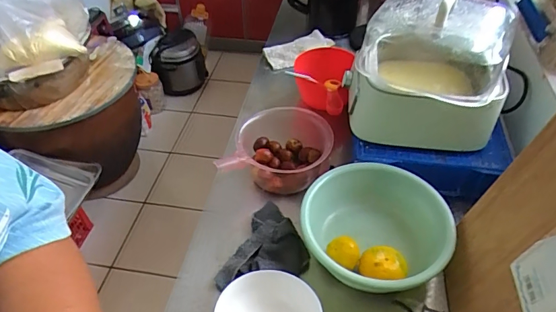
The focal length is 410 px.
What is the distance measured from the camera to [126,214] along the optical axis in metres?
1.878

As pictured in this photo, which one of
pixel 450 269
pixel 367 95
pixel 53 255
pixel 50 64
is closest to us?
pixel 53 255

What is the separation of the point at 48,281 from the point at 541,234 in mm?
471

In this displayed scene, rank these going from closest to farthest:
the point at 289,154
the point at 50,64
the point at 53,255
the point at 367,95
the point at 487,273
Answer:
the point at 53,255 < the point at 487,273 < the point at 367,95 < the point at 289,154 < the point at 50,64

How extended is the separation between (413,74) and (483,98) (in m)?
0.231

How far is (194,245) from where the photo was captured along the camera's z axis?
699 millimetres

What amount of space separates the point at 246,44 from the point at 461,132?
80.90 inches

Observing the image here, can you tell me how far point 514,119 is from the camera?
0.726m

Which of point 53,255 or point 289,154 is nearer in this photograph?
point 53,255

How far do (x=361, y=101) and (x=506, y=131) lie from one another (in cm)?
27.9

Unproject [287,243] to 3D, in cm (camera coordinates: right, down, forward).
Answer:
(1.6, 14.0, 64.7)

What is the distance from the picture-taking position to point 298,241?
655 mm

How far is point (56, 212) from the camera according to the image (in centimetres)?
30.9

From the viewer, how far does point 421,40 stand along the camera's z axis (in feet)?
2.398

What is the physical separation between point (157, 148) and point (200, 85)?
17.65 inches

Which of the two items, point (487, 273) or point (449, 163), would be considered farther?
point (449, 163)

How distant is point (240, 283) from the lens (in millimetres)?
548

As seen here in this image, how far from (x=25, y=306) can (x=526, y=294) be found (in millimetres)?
470

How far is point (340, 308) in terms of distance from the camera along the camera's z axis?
2.035 feet

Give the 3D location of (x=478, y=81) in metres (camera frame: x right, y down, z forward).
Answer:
(0.321, -0.120, 0.648)

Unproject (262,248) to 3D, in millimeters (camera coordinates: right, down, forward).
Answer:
(-24, 148, 647)

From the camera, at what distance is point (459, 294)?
579 millimetres

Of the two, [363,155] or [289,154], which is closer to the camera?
[363,155]
